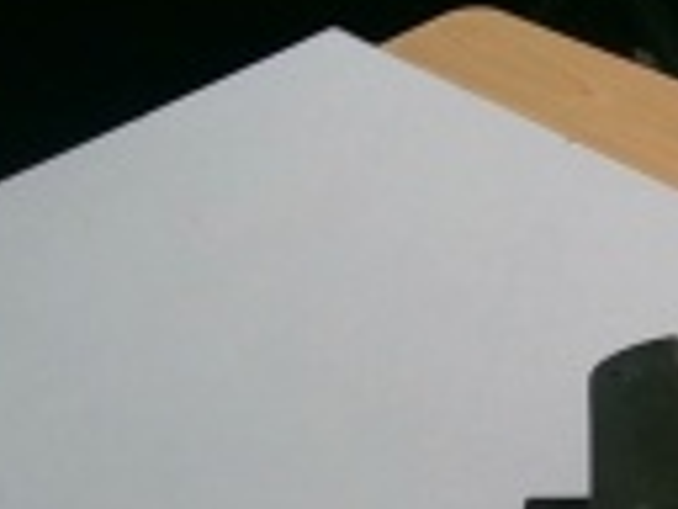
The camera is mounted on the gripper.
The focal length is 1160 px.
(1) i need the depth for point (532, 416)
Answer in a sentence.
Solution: Point (532, 416) sits 15.7 inches from the camera.
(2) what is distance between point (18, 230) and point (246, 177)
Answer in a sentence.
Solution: Measured point to point, point (18, 230) and point (246, 177) are 4.1 inches apart.
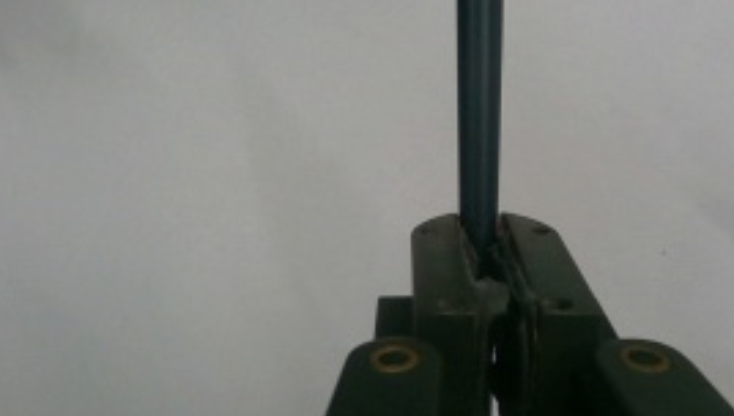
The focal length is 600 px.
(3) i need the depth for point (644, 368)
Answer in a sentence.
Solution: Point (644, 368) sits 2.6 inches from the camera.
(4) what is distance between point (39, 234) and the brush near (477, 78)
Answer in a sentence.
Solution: Measured point to point, point (39, 234) and the brush near (477, 78) are 8.2 inches apart.
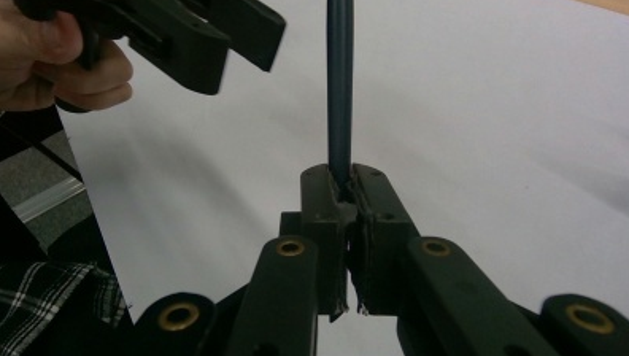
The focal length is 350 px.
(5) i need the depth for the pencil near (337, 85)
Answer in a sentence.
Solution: The pencil near (337, 85) sits 3.6 inches from the camera.
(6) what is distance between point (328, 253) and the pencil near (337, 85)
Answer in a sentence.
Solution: Measured point to point, point (328, 253) and the pencil near (337, 85) are 1.7 inches apart.
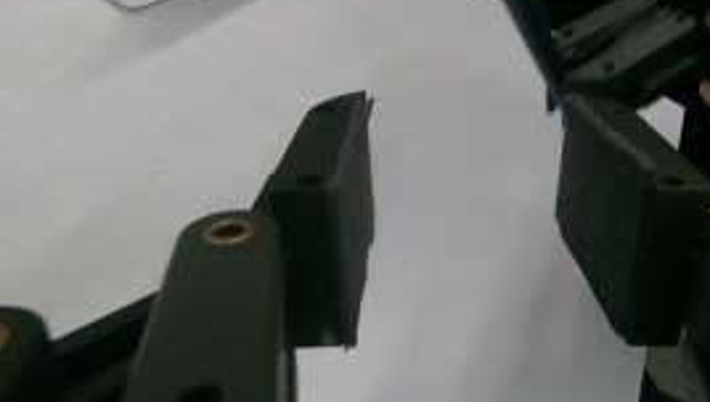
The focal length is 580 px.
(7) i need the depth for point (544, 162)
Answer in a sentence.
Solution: Point (544, 162) sits 13.1 inches from the camera.
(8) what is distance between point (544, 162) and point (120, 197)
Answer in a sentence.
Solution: Measured point to point, point (544, 162) and point (120, 197) are 8.9 inches apart.
